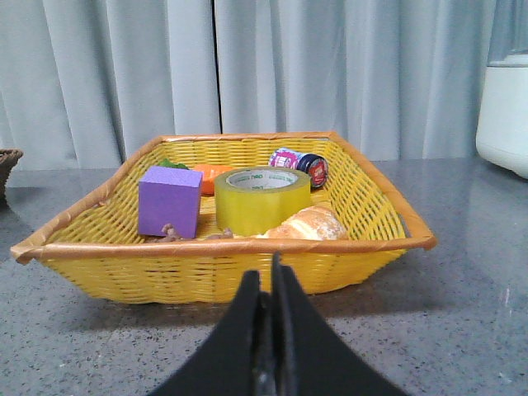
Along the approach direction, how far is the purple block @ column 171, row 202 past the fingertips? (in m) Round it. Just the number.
0.29
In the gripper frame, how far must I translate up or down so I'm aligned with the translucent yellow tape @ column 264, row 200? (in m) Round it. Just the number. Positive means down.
0.09
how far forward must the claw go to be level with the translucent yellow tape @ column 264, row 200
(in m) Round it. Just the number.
0.28
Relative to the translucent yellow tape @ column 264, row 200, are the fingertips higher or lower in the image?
Lower
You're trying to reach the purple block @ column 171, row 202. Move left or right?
left
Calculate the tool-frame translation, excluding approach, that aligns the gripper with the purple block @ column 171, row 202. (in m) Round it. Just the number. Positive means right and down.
-0.10, 0.09
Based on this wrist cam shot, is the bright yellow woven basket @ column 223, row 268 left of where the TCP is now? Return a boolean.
True
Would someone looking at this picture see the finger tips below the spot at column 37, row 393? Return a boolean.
False
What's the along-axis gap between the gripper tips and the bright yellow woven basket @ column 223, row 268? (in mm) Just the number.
145
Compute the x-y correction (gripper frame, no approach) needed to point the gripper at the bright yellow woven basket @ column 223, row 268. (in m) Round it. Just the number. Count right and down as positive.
-0.03, 0.08
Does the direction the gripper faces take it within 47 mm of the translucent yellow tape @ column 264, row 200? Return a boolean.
False
